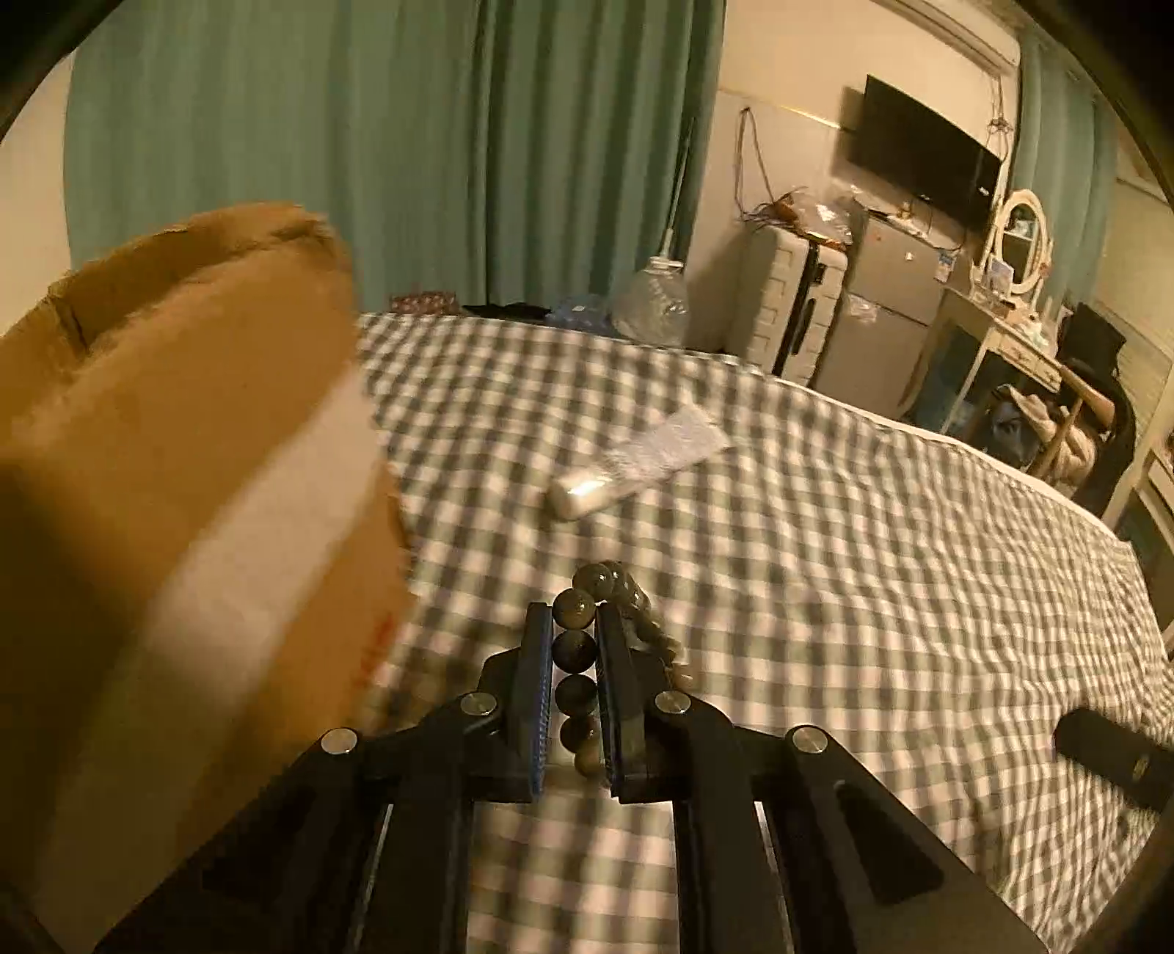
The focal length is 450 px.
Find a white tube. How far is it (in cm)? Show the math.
Position in the image: (639, 459)
Edges: (625, 443), (647, 487)
Size in the image = √((647 − 625)² + (487 − 443)²) = 49 px
Physical size ≈ 2.4 cm
Distance = focal length × physical size / size in the image = 450 × 2.4 / 49 = 22.0 cm
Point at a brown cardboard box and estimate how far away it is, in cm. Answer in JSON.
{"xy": [184, 478], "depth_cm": 5.0}
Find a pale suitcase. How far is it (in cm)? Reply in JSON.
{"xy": [778, 309], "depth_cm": 125.5}
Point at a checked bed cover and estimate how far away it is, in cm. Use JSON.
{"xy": [844, 588], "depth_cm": 19.2}
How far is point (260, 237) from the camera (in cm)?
5.9
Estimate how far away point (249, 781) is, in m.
0.065
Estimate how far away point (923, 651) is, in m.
0.166
